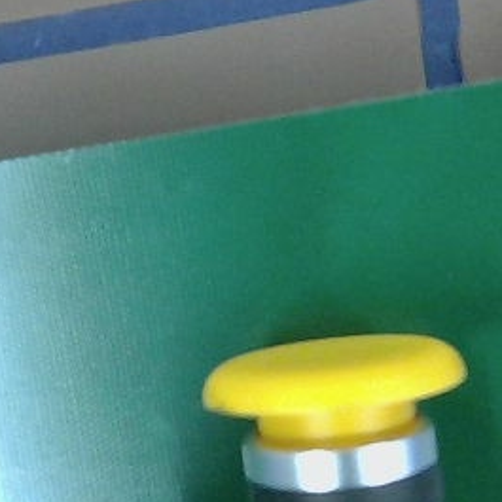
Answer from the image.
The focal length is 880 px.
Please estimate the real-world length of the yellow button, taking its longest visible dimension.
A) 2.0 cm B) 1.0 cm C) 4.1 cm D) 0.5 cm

C) 4.1 cm

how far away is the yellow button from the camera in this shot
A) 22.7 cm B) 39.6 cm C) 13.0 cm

C) 13.0 cm

